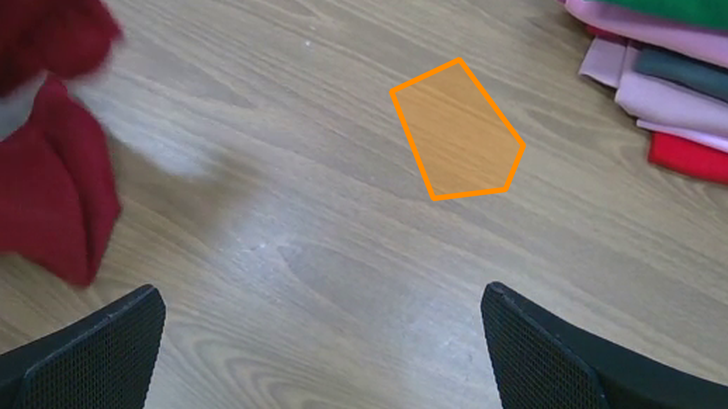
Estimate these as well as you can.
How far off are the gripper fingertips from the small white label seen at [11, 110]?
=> 28.7 cm.
